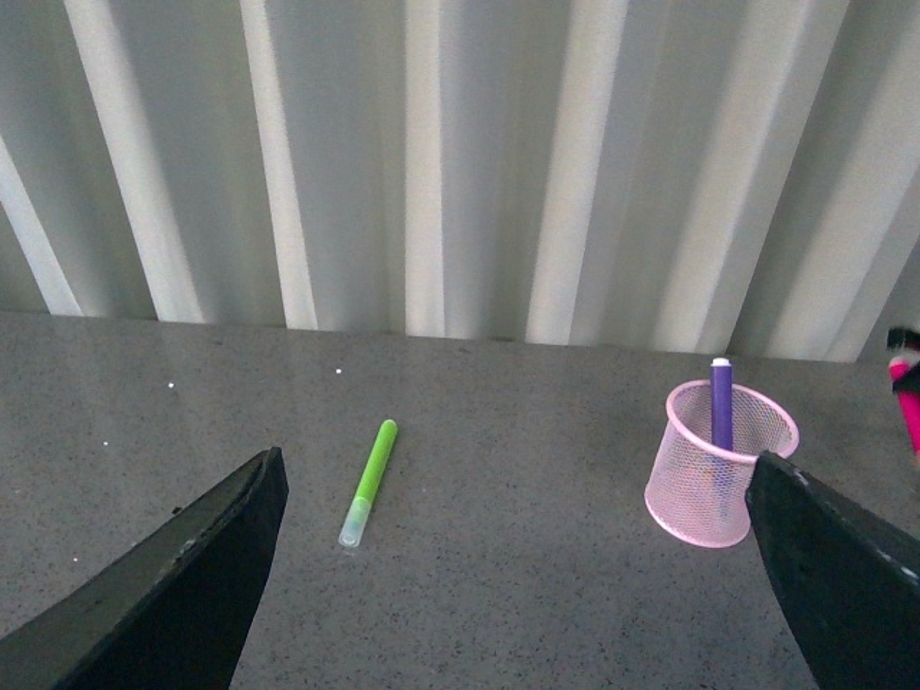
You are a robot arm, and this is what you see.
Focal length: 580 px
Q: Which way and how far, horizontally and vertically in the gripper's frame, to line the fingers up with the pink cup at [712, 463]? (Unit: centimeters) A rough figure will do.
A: Shift 16 cm to the right and 19 cm down.
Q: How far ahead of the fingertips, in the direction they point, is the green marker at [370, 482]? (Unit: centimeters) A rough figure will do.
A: 27 cm forward.
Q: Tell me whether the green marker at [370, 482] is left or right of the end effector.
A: My answer: left.
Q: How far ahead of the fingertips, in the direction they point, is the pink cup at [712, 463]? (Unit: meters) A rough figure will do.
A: Still 0.22 m.
